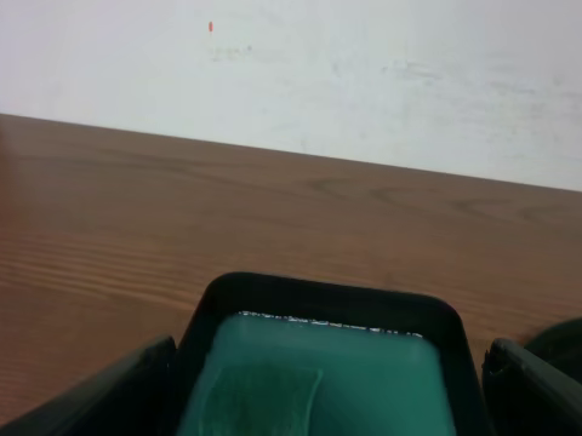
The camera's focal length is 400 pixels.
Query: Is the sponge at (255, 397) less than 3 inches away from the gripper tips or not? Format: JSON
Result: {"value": false}
